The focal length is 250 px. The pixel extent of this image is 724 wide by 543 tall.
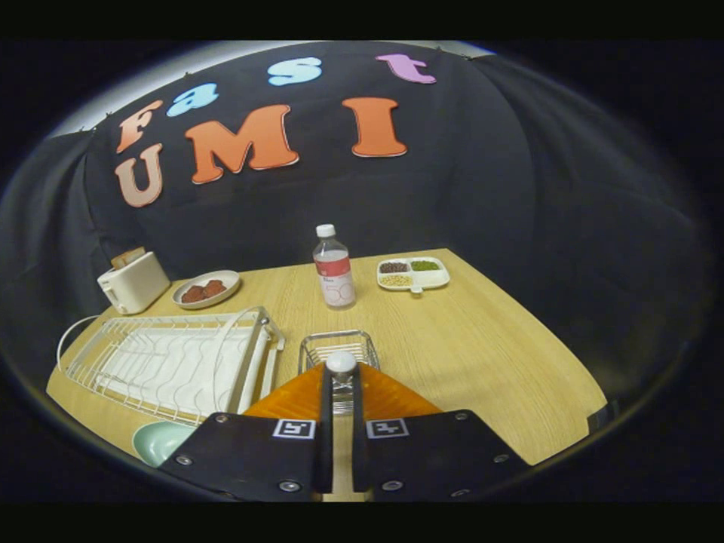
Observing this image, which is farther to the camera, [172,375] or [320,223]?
[320,223]

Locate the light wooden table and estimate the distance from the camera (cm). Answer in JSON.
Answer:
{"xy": [471, 339], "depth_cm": 34.4}

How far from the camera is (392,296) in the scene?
492 mm

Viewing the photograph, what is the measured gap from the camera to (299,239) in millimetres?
671

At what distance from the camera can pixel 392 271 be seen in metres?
0.566

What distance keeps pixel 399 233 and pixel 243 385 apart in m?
0.589

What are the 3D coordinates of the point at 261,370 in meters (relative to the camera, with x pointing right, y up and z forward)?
(-0.144, -0.166, 0.311)

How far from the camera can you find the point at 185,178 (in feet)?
1.769

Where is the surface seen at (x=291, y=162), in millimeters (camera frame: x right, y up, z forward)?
(-174, 328, 566)

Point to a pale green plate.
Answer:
(162, 441)

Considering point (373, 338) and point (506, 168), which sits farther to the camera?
point (506, 168)

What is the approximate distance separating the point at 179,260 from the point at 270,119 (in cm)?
58.2

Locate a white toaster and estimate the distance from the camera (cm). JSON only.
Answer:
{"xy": [133, 283], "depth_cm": 43.9}

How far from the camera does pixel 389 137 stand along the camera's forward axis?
0.554 meters

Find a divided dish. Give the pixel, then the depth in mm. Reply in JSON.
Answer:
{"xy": [412, 274], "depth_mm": 546}

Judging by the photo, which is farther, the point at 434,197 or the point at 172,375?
the point at 434,197

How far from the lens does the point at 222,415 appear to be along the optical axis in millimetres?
65

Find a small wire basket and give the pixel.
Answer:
[335, 344]

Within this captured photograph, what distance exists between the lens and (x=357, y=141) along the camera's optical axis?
0.554 metres

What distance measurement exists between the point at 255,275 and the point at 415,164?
56.1cm

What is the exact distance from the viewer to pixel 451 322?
393 millimetres

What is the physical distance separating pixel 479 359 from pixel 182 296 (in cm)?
67.3

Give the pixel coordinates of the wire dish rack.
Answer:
(170,363)
